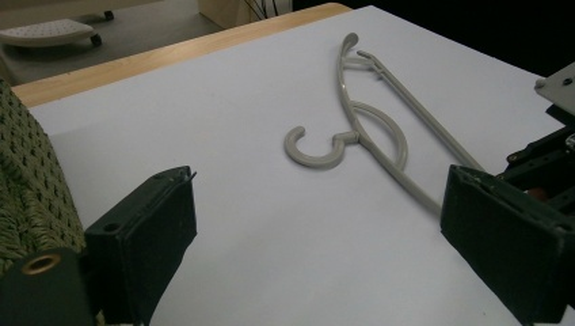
Assess if the spot at pixel column 300, row 175 is at a larger distance from the camera than the spot at pixel column 517, row 226. (yes/no) Answer: Yes.
Assess if the spot at pixel column 532, row 82 is at a larger distance from the camera than the spot at pixel column 129, row 292. (yes/no) Answer: Yes.
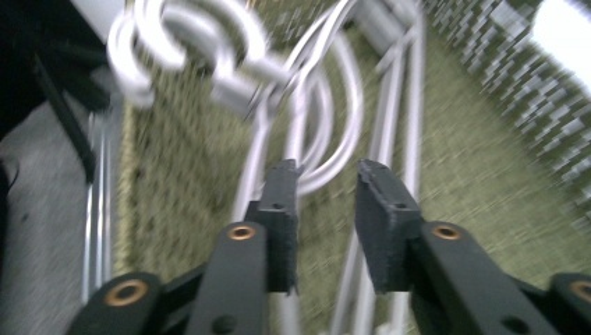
Assess if the green woven basket seen at column 489, row 173 is at a larger distance from the camera than the spot at pixel column 144, row 203. (yes/no) Answer: Yes.
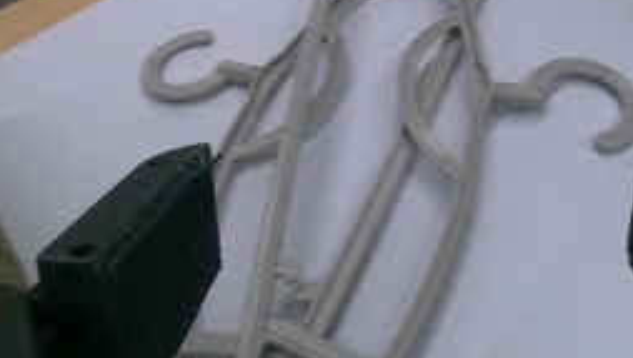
Assess if the spot at pixel column 614, row 261 is at a larger distance from the camera than the spot at pixel column 51, row 194. (yes/no) Answer: No.
